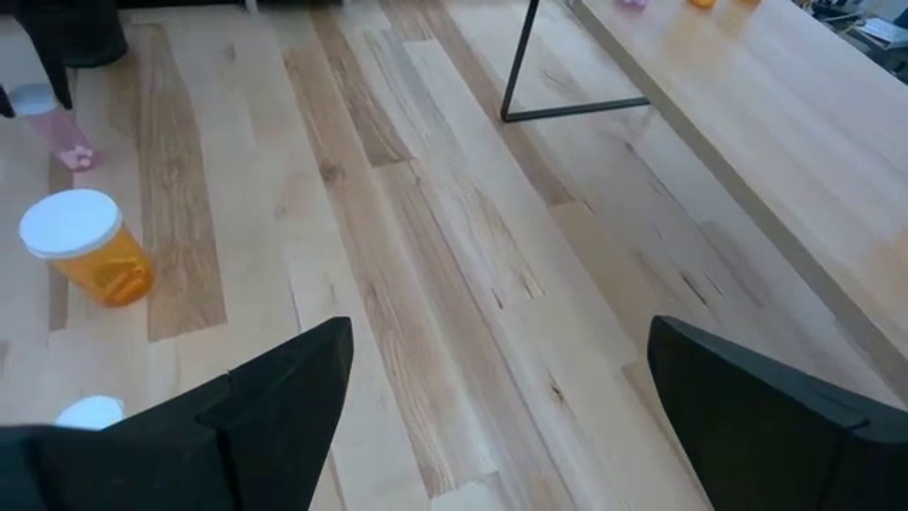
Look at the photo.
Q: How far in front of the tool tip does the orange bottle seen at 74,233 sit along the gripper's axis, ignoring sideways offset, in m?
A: 0.140 m
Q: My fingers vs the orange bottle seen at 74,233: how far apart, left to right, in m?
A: 0.221 m left
